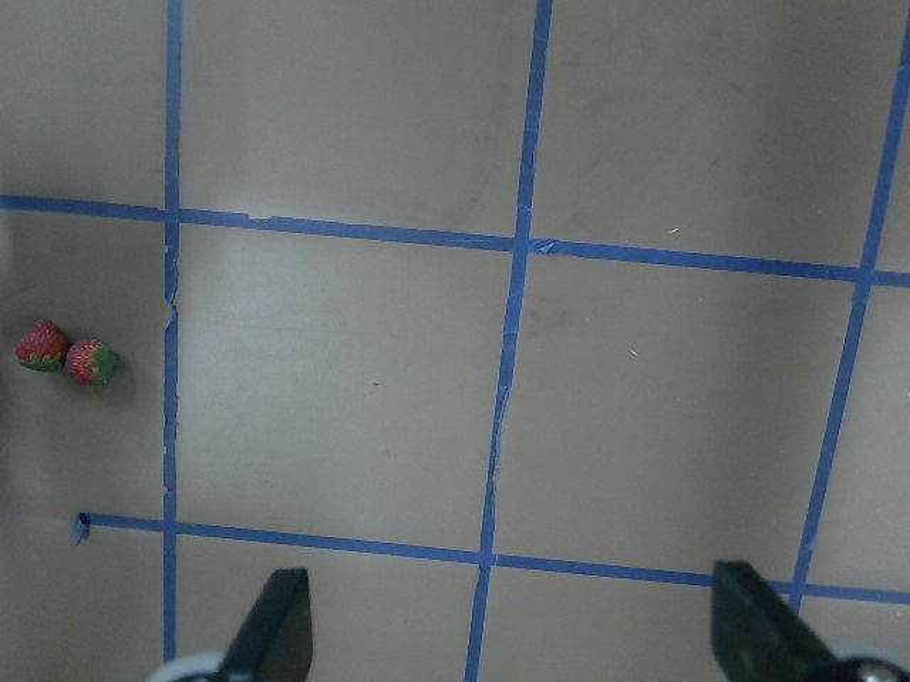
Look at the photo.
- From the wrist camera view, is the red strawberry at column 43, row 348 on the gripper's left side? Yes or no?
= Yes.
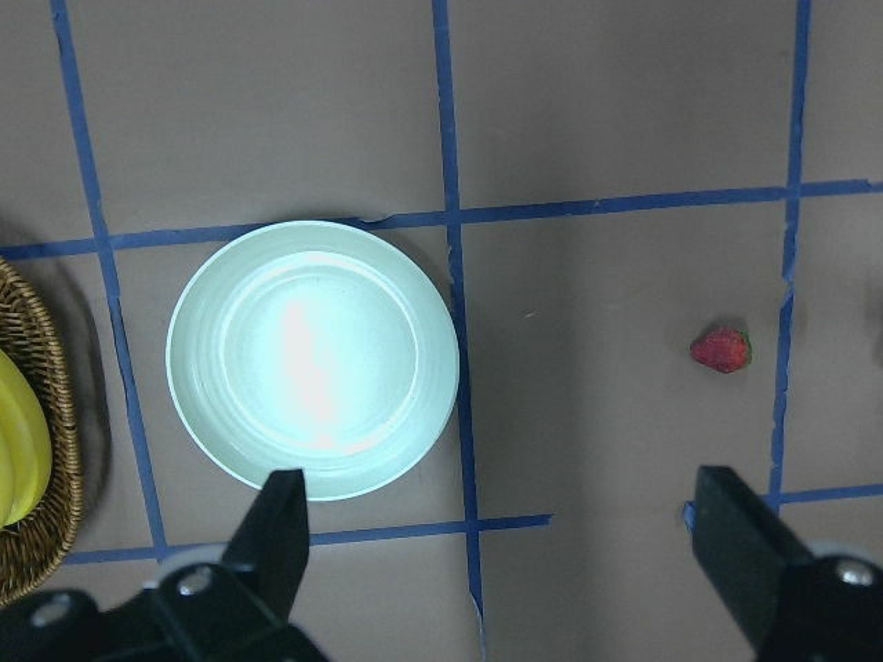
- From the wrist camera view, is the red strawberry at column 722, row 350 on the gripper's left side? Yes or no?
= No.
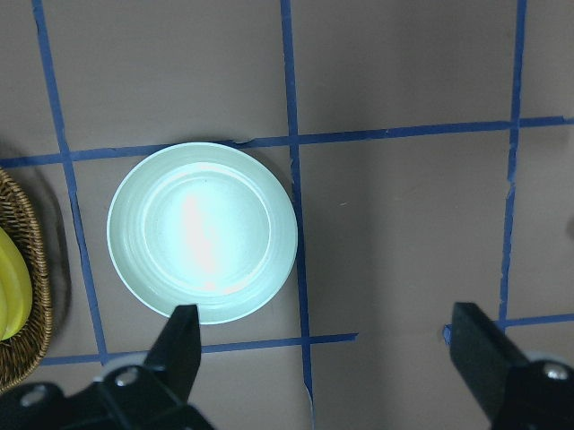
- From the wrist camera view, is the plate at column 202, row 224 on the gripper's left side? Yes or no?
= Yes.
